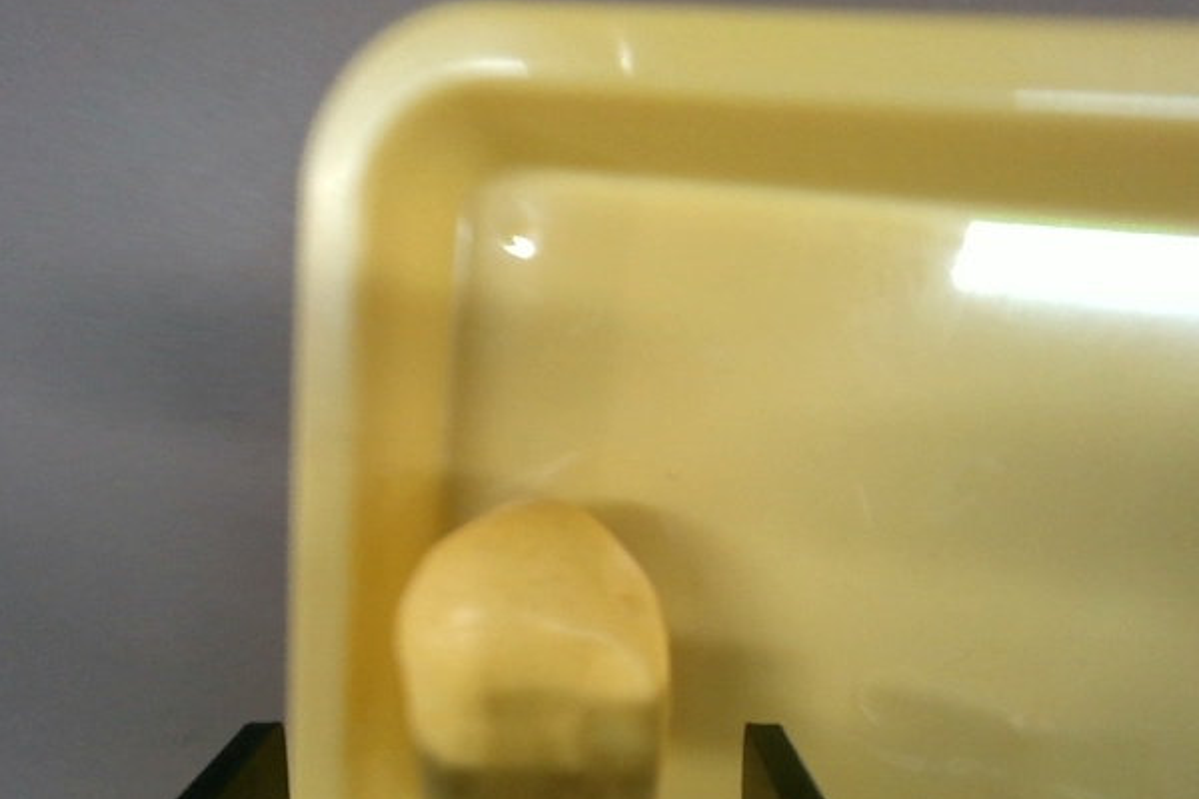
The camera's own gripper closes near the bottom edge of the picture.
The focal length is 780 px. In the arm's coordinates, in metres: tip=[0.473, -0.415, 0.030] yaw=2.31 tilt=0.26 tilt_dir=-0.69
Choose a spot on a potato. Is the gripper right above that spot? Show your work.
Potato: pixel (536, 682)
Spot straight below the gripper: (527, 758)
Error right in the picture ≈ 0.003 m
Error up in the picture ≈ 0.019 m
Picture right, in the arm's axes = (cos(yaw), sin(yaw)) = (cos(2.31), sin(2.31)) = (-0.674, 0.739)
Picture up, in the arm's axes = (-sin(yaw), cos(yaw)) = (-0.739, -0.674)
Move = error right * picture right + error up * picture up = 0.003 * (-0.674, 0.739) + 0.019 * (-0.739, -0.674) = (-0.016, -0.011) m
Goal = tip + move = (0.473, -0.415) + (-0.016, -0.011) = (0.457, -0.426) m
Distance to move = sqrt((-0.016)^2 + (-0.011)^2) = 0.019 m
Lined up (within 0.02 m)? 0.019 < 0.02, so yes
